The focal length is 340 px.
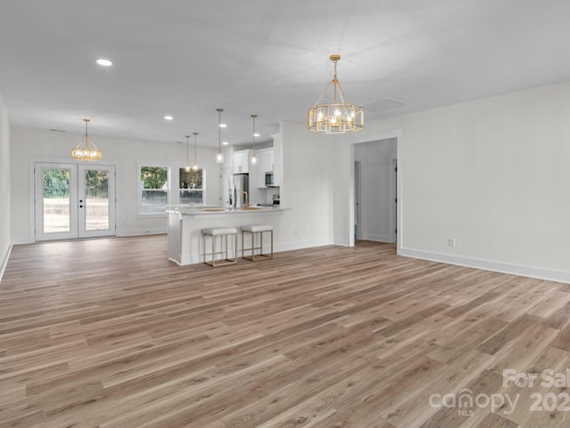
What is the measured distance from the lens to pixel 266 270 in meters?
5.59

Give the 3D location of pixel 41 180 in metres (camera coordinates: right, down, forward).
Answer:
(-6.17, -0.84, 8.71)

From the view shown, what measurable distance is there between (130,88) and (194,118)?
79.7 inches

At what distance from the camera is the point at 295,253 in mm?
7168

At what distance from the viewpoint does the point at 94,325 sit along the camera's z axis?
324cm

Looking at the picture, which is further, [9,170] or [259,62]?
[9,170]

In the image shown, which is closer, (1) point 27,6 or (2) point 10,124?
(1) point 27,6

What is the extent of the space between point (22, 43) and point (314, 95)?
3.67 meters

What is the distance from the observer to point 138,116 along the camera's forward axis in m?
6.88

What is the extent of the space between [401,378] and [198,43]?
11.5 ft

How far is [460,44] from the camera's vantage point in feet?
11.6

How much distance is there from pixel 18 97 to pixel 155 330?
499 centimetres

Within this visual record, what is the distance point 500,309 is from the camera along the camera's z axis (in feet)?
12.0

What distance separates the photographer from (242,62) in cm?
403

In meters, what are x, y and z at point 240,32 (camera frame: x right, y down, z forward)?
(-0.42, -1.74, 3.29)

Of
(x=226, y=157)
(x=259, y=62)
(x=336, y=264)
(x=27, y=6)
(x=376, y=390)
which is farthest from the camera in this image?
(x=226, y=157)

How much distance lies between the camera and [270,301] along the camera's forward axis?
156 inches

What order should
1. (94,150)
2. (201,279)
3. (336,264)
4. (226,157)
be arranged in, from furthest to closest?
(226,157), (94,150), (336,264), (201,279)

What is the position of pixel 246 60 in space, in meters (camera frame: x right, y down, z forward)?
(-0.44, -1.77, 3.97)

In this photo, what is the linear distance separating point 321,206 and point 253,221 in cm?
184

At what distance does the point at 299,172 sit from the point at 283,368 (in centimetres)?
556

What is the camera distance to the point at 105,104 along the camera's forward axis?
5950 mm

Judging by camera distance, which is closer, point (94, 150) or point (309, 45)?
point (309, 45)
